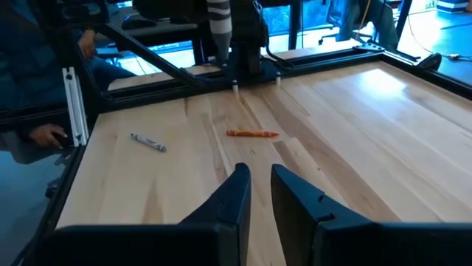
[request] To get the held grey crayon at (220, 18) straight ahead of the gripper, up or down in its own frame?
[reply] up
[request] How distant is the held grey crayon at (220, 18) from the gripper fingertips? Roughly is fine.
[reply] around 7 cm
